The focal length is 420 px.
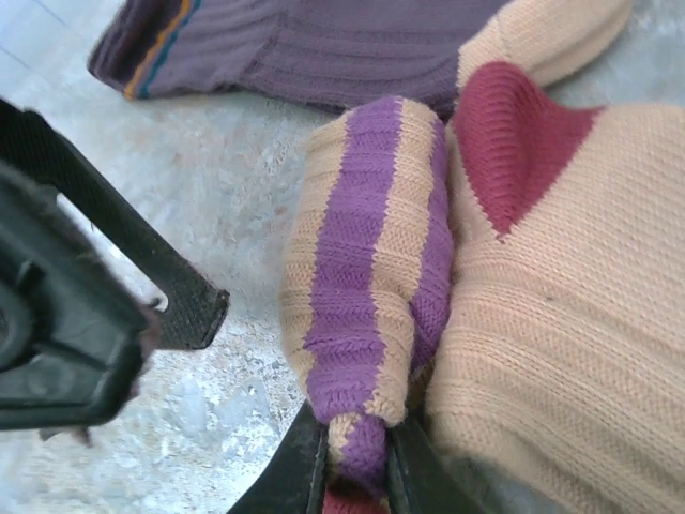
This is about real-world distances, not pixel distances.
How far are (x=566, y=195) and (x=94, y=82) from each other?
1.249ft

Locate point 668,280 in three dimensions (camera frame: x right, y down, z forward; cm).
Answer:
(6.2, 0.4, 8.0)

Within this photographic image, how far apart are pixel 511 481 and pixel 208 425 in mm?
94

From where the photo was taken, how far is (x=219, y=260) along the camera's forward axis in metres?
0.168

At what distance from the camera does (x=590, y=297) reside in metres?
0.083

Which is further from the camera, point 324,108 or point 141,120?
point 141,120

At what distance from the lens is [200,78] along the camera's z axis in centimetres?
22.7

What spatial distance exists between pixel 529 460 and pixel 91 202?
0.399ft

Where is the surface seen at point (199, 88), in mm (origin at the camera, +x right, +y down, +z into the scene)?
(-80, -92, 227)

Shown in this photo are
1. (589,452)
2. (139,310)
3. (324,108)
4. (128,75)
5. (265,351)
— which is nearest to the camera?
(139,310)

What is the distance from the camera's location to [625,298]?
0.081 metres

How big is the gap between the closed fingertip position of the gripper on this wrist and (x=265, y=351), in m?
0.052

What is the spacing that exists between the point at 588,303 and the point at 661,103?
0.063m

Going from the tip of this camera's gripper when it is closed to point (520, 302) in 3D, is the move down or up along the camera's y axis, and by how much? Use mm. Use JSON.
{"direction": "up", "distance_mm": 26}

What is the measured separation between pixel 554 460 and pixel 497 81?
3.29 inches

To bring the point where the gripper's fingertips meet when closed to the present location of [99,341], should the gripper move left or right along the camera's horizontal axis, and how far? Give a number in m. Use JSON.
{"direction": "left", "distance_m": 0.033}

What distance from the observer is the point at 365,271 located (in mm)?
88

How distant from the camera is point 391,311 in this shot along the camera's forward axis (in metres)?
0.083

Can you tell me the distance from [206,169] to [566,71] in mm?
155

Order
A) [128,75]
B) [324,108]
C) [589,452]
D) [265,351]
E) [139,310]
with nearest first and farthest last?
[139,310]
[589,452]
[265,351]
[324,108]
[128,75]

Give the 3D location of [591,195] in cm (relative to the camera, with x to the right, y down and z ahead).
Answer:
(5.3, -1.4, 9.0)

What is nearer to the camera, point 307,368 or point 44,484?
point 307,368

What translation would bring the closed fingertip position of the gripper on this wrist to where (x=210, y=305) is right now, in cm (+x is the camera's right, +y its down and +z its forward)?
(-4.0, -2.2, 2.0)

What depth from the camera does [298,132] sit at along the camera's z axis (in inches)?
6.96

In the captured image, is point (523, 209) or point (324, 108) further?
point (324, 108)

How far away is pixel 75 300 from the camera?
0.051 meters

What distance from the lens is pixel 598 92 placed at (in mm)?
116
